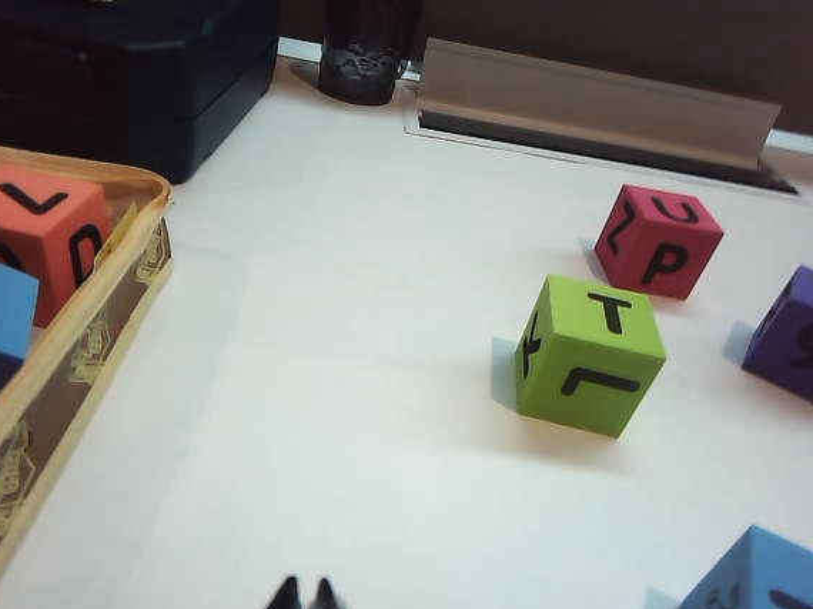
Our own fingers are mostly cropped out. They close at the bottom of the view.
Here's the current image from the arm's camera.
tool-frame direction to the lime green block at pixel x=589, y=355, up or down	down
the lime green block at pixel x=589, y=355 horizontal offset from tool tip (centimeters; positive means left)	-10
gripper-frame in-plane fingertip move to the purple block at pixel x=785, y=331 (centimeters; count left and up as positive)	(-23, -9)
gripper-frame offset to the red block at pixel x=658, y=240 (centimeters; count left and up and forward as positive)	(-18, -6, 32)
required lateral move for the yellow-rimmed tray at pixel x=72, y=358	left
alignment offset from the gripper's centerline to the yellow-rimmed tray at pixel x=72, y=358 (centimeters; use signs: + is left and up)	(10, -4)
